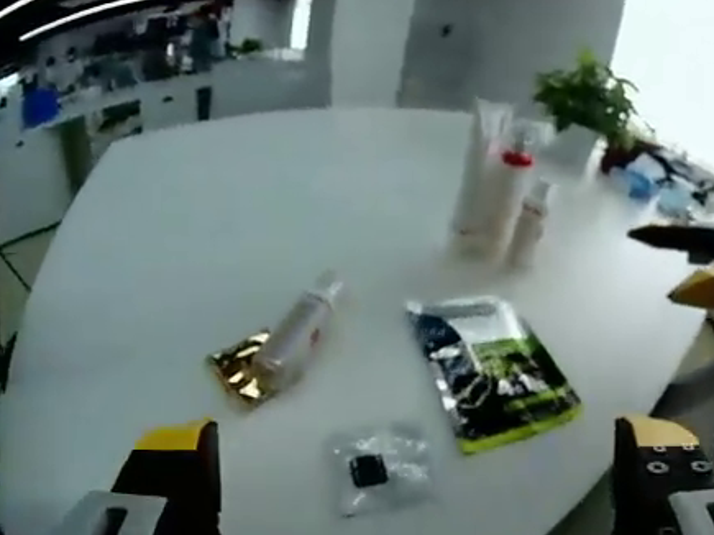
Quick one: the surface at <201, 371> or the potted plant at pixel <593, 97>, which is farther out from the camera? potted plant at pixel <593, 97>
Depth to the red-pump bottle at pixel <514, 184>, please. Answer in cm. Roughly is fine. 38
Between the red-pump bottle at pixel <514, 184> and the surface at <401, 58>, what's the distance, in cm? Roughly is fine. 279
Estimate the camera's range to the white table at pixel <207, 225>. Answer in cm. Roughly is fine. 44
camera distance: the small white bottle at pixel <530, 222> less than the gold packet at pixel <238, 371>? Nope
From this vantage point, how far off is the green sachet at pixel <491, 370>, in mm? 269
